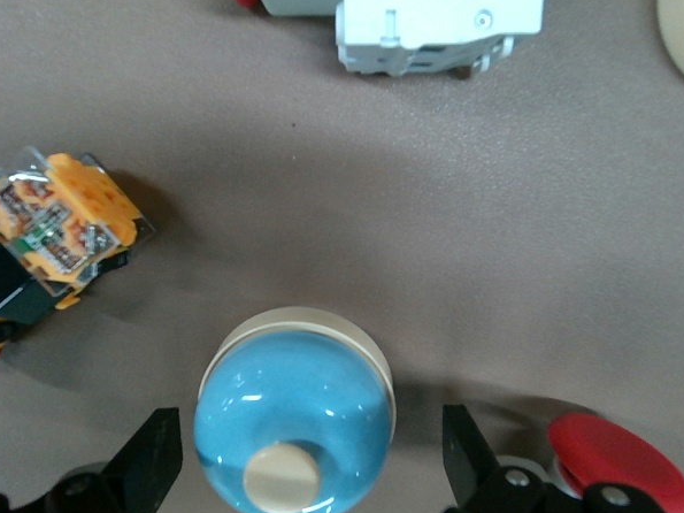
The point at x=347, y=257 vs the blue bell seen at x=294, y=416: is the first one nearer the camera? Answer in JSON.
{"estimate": false}
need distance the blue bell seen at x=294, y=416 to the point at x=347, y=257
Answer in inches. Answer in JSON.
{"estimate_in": 2}
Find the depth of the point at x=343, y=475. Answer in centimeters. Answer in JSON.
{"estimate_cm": 12}
